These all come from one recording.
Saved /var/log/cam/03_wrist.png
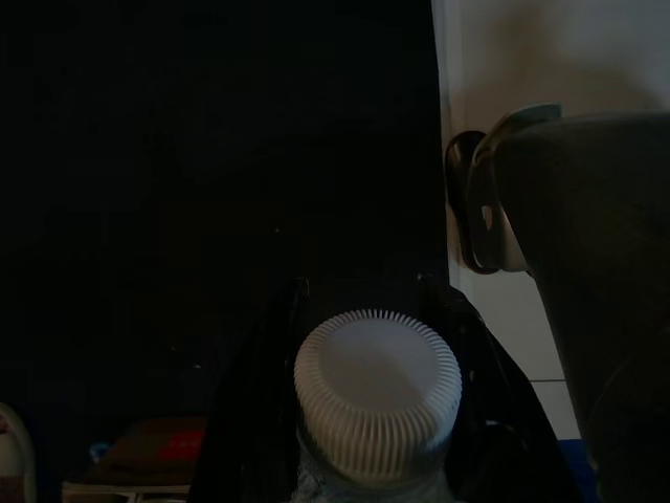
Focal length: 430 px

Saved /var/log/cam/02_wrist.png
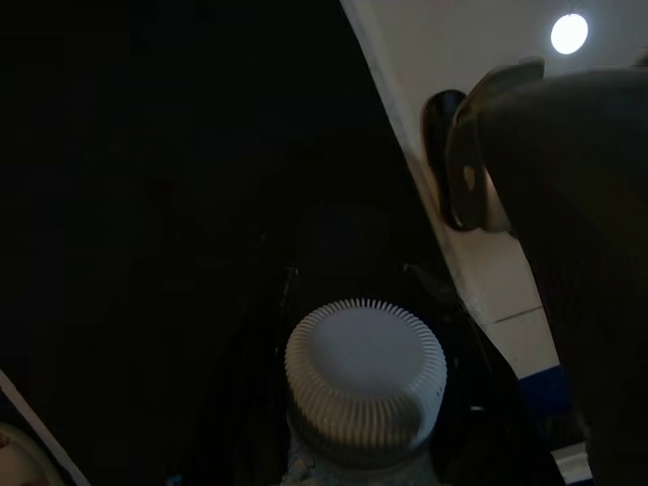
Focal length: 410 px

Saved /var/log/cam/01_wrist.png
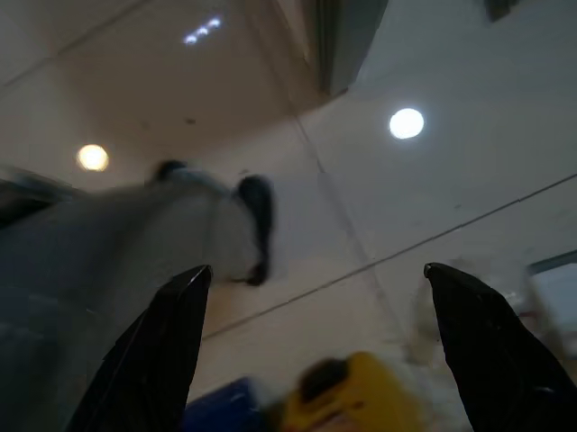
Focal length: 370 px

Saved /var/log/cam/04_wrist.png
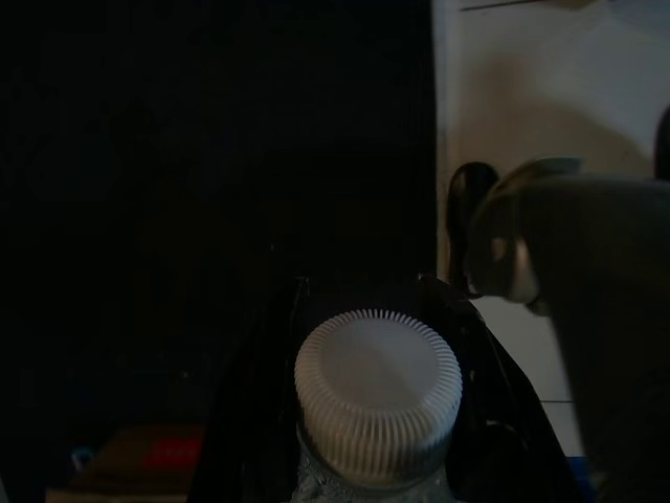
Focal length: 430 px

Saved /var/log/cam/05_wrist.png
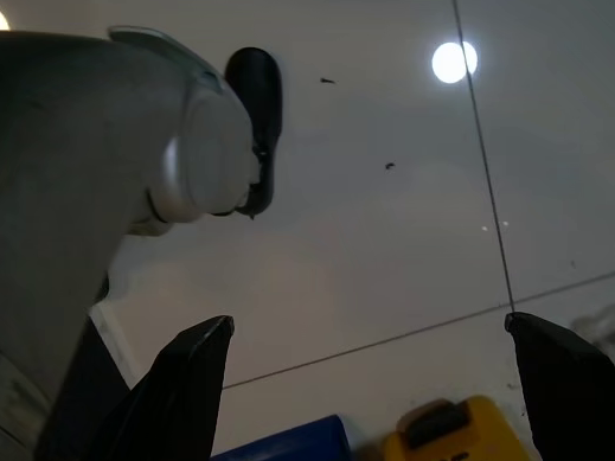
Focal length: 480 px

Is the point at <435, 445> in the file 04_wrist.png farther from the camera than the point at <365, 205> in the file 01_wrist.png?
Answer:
nope
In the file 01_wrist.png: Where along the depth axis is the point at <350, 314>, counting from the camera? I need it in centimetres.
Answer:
62.5
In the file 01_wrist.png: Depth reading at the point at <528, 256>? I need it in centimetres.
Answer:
55.7
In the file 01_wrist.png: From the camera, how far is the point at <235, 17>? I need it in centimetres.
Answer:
59.6
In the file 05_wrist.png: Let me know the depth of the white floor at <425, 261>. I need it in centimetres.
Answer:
61.6
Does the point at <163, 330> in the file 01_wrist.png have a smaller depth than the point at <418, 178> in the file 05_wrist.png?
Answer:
yep
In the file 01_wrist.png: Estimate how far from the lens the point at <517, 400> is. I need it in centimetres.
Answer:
7.0
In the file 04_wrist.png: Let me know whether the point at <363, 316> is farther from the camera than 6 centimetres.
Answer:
yep
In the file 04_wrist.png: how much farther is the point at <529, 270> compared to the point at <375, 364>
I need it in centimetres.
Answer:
16.4
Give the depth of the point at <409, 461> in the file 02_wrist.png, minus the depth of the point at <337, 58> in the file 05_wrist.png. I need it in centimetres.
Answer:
-48.4
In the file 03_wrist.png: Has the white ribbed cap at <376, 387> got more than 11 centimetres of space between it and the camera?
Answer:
nope
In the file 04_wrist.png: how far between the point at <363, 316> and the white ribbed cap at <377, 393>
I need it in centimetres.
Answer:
1.7
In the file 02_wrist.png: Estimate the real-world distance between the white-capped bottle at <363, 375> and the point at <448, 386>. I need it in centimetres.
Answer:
1.5
